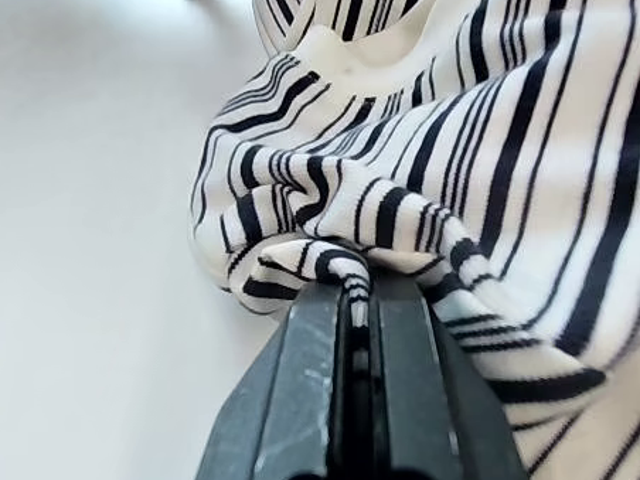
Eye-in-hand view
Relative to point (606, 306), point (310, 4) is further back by 3.6 inches.
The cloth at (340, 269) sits 3.2 inches from the camera.
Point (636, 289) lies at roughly 2.7 inches from the camera.
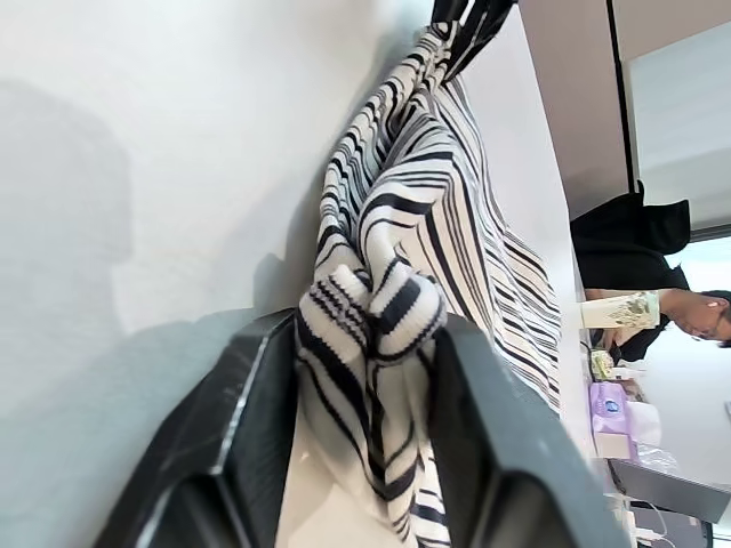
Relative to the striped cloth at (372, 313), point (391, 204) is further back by 1.2 inches.
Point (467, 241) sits 6.5 inches from the camera.
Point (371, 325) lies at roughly 2.9 inches from the camera.
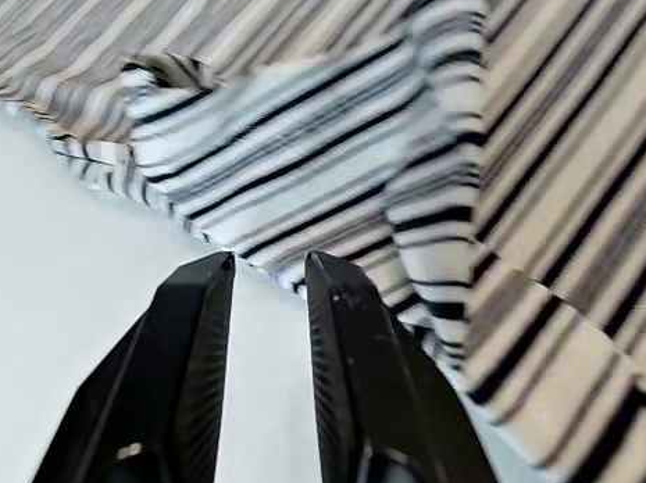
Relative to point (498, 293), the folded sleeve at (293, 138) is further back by 0.9 inches.
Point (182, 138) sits 6.2 inches from the camera.
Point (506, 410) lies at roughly 4.7 inches from the camera.
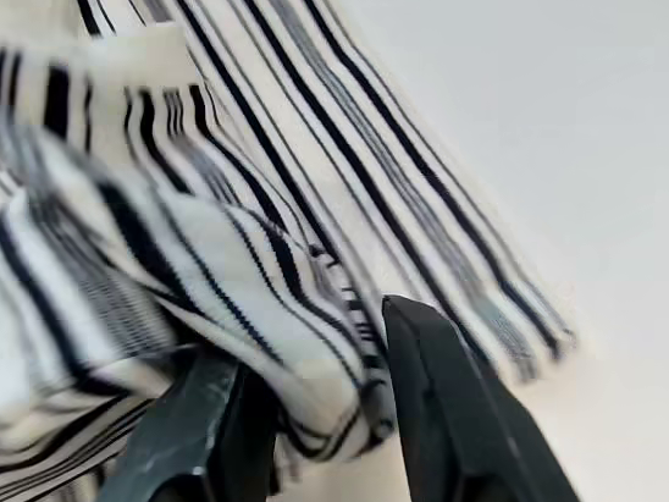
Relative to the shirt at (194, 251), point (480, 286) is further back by 1.9 inches.
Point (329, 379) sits 2.7 inches from the camera.
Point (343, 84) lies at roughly 5.9 inches from the camera.
